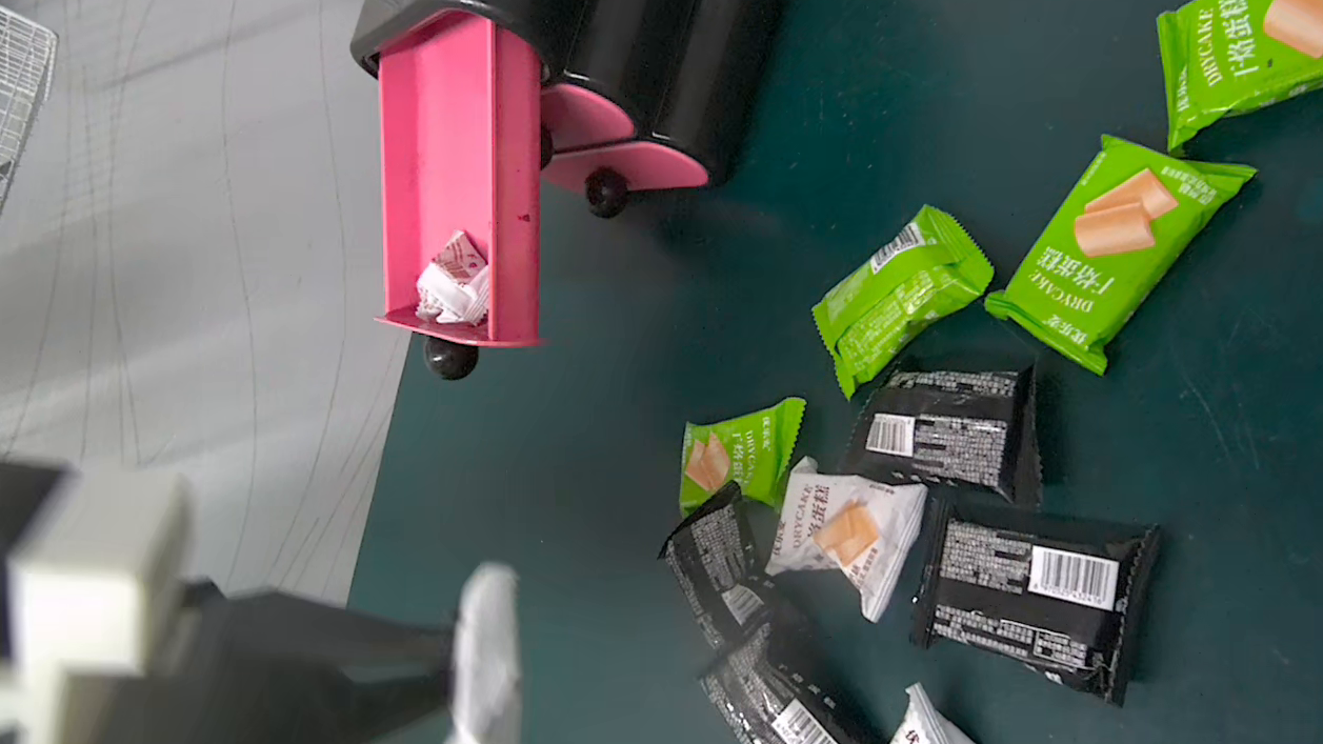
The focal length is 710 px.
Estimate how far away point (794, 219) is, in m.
0.40
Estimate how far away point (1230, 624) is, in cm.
22.1
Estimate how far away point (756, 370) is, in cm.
39.2
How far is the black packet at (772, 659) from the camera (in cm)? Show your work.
Physical size ≈ 5.5 cm
Edges: (708, 696), (817, 635)
Apparent size = √((817 - 708)² + (696 - 635)²) = 125 px
Distance from the camera = focal length · physical size / apparent size = 710 · 5.5 / 125 = 31.2 cm
